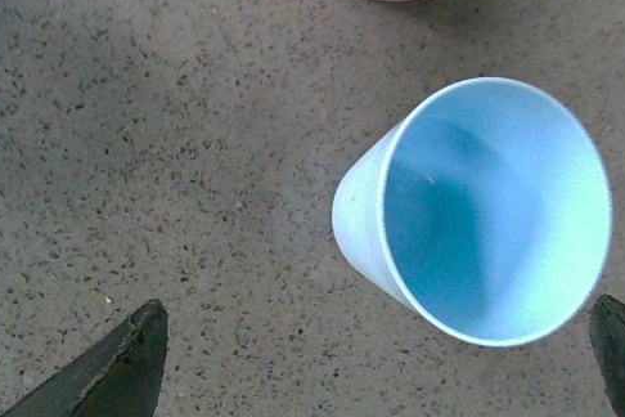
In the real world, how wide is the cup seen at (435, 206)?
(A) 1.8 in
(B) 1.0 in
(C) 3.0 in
C

